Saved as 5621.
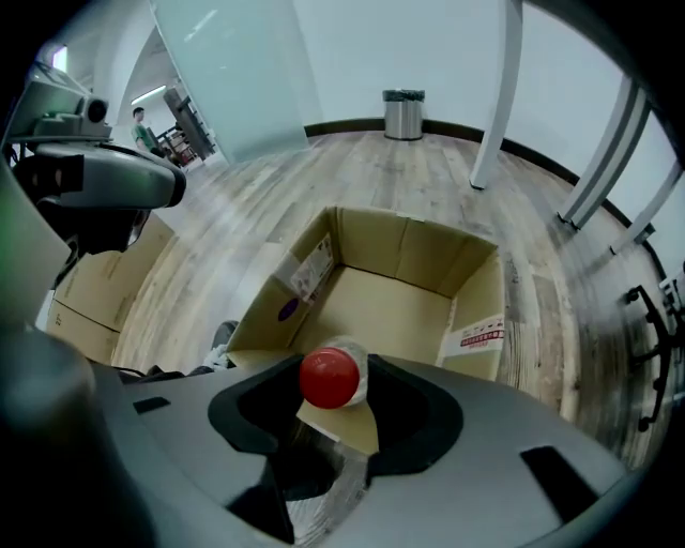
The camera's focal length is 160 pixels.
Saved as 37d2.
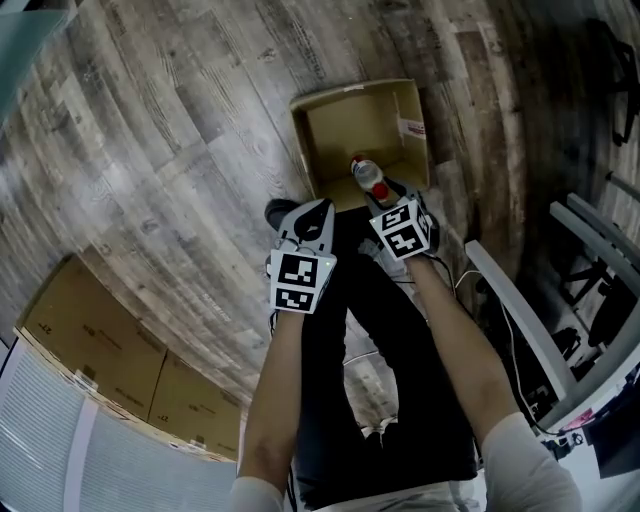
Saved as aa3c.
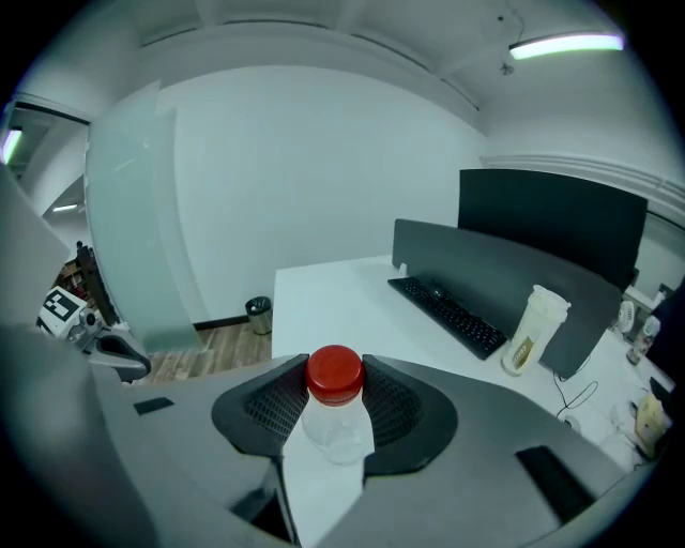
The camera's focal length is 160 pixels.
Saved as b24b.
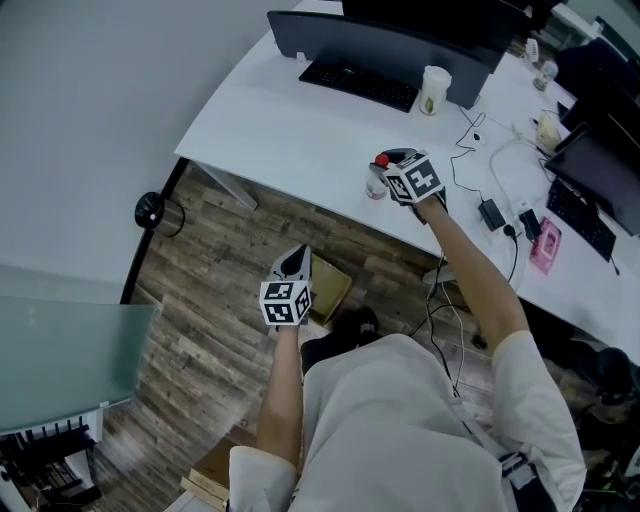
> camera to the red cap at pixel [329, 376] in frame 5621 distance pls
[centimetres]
About 8.0 cm from the camera.
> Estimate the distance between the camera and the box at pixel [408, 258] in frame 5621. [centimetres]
It's about 27.7 cm away.
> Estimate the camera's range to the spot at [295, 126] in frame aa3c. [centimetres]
About 108.1 cm.
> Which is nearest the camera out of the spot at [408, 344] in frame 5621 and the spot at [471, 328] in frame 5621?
The nearer one is the spot at [471, 328] in frame 5621.
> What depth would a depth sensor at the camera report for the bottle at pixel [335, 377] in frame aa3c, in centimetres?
It's about 9.1 cm away.
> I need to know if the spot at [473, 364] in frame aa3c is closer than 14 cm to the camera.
no
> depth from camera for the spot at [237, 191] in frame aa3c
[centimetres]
Roughly 113.8 cm from the viewpoint.
